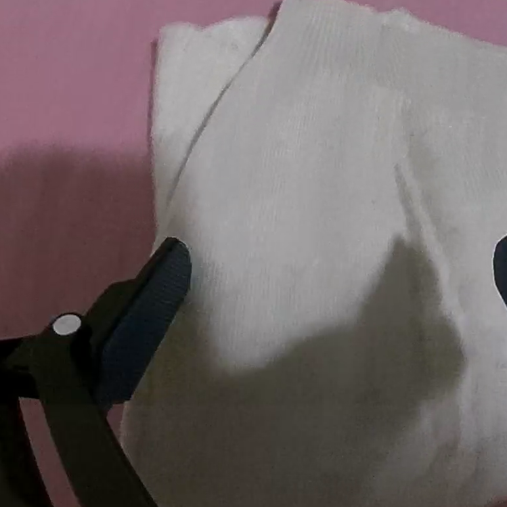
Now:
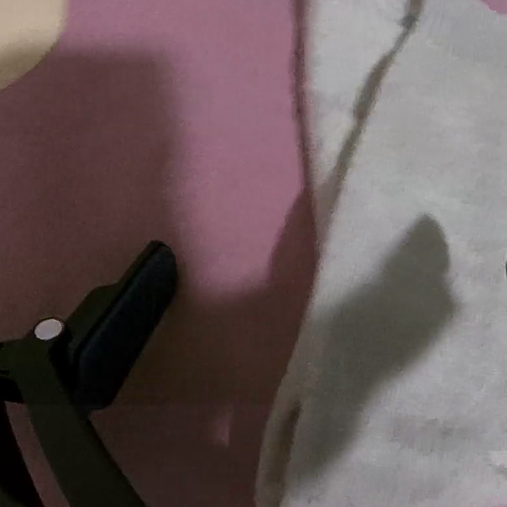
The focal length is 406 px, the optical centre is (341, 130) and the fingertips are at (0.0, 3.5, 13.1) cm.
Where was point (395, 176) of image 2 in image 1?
[222, 198]
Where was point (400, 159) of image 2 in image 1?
[228, 181]
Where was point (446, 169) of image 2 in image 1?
[285, 179]
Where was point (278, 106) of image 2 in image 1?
[134, 151]
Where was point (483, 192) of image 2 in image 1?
[336, 192]
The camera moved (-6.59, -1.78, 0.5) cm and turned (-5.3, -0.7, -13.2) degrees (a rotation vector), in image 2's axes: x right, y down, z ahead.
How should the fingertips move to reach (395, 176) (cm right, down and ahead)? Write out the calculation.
Same point in image 1: (222, 198)
Lens distortion: small
Corrected for the turn = (222, 198) rotated by (5.3, 0.7, 13.2) degrees = (220, 132)
Disparity in x = 220 - 395 = -175 px
Pixels from centre = 220 - 341 = -121 px
Depth = (focal length · move right - pixels from centre · move ahead) / disparity = (406 · (-6.59) - (-121) · 0.5) / (-175) = (-2675.54 - (-60.5)) / (-175) = -2615.04 / (-175) = 14.9 cm
Right of the camera = (x - centre x) · depth / focal length = (395 - 341) · 14.9 / 406 = 2.0 cm
Down from the camera = (y - centre y) · depth / focal length = (176 - 130) · 14.9 / 406 = 1.7 cm
From the fingertips = (right, down, depth) - fingertips = (2.0, 1.7, 14.9) - (0.0, 3.5, 13.1) = (2.0, -1.8, 1.8) cm
Between the fingers? no
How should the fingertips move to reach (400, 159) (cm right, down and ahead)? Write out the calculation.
Same point in image 1: (228, 181)
Lens distortion: small
Corrected for the turn = (228, 181) rotated by (5.3, 0.7, 13.2) degrees = (229, 117)
Disparity in x = 229 - 400 = -171 px
Pixels from centre = 229 - 341 = -112 px
Depth = (focal length · move right - pixels from centre · move ahead) / disparity = (406 · (-6.59) - (-112) · 0.5) / (-171) = (-2675.54 - (-56)) / (-171) = -2619.54 / (-171) = 15.3 cm
Right of the camera = (x - centre x) · depth / focal length = (400 - 341) · 15.3 / 406 = 2.2 cm
Down from the camera = (y - centre y) · depth / focal length = (159 - 130) · 15.3 / 406 = 1.1 cm
From the fingertips = (right, down, depth) - fingertips = (2.2, 1.1, 15.3) - (0.0, 3.5, 13.1) = (2.2, -2.4, 2.2) cm
Between the fingers? no
